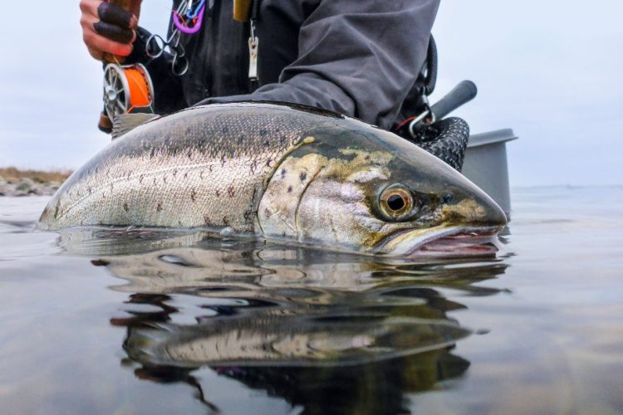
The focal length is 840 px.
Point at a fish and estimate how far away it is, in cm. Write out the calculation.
Location: (281, 182)
Edge pixels: (78, 168), (500, 208)
Span in the image = √((500 − 78)² + (208 − 168)²) = 424 px
Actual span ≈ 40.0 cm
Depth = focal length × actual span ÷ span in the image = 840 × 40.0 ÷ 424 = 79.2 cm
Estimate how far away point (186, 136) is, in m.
0.853
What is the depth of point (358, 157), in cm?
77.4
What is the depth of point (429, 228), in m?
0.739
